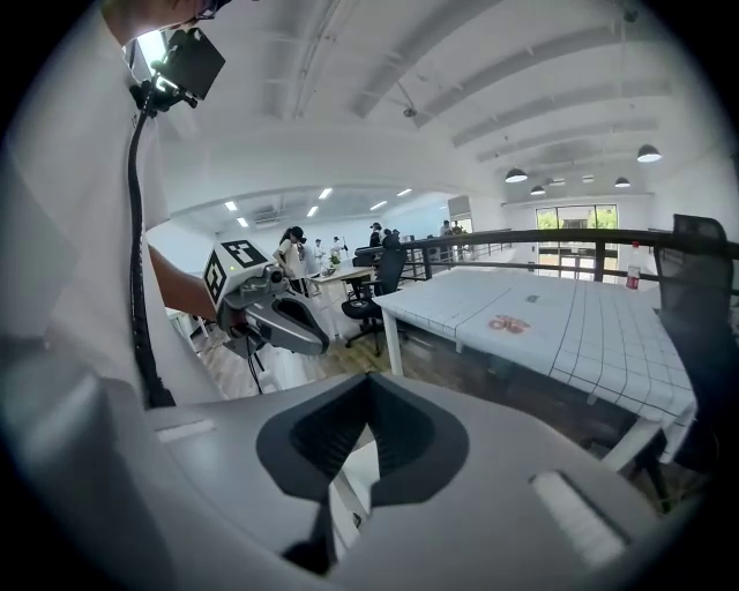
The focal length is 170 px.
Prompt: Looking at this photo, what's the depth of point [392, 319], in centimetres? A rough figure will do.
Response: 100cm.

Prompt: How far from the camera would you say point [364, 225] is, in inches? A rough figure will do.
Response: 193in.

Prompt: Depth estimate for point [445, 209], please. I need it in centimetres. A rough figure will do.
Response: 458cm.

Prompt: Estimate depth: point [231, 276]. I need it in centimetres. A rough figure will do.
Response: 17cm.

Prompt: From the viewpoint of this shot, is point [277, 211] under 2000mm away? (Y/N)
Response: N.

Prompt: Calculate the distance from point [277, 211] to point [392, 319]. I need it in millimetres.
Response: 4994mm.

